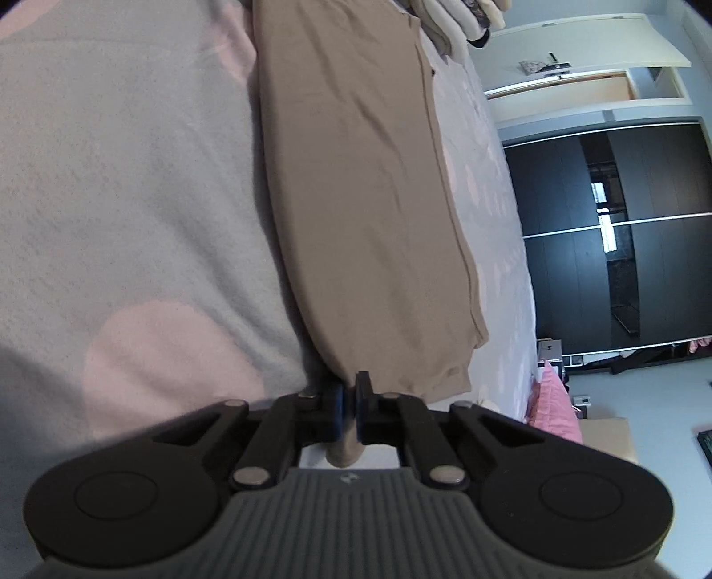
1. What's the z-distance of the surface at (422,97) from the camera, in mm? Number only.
294
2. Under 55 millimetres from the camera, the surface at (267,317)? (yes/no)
No
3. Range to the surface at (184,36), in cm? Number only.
9.5
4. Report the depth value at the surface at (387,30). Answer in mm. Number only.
243
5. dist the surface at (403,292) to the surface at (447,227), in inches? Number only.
5.3
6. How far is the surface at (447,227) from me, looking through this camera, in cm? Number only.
29.1
